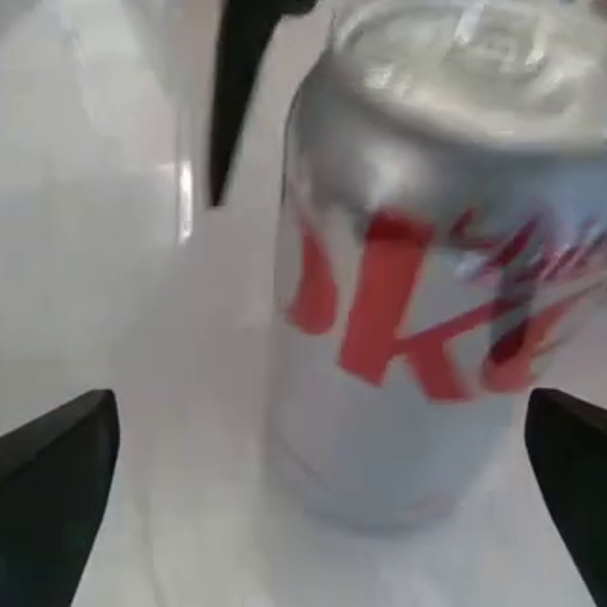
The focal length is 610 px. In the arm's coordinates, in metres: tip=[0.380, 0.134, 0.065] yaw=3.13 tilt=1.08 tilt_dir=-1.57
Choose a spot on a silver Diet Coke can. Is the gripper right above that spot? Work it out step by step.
Silver Diet Coke can: at (501, 244)
Spot straight below the gripper: (312, 562)
Gap right in the picture ≈ 0.025 m
Gap up in the picture ≈ 0.011 m
Picture right, in the arm's axes = (cos(yaw), sin(yaw)) = (cos(3.13), sin(3.13)) = (-1.000, 0.012)
Picture up, in the arm's axes = (-sin(yaw), cos(yaw)) = (-0.012, -1.000)
Move = gap right · picture right + gap up · picture up = 0.025 · (-1.000, 0.012) + 0.011 · (-0.012, -1.000) = (-0.025, -0.011) m
Goal = tip + move = (0.380, 0.134) + (-0.025, -0.011) = (0.355, 0.123) m
Length of the move = √((-0.025)² + (-0.011)²) = 0.027 m
Lined up (within 0.02 m)? 0.027 ≥ 0.02, so no
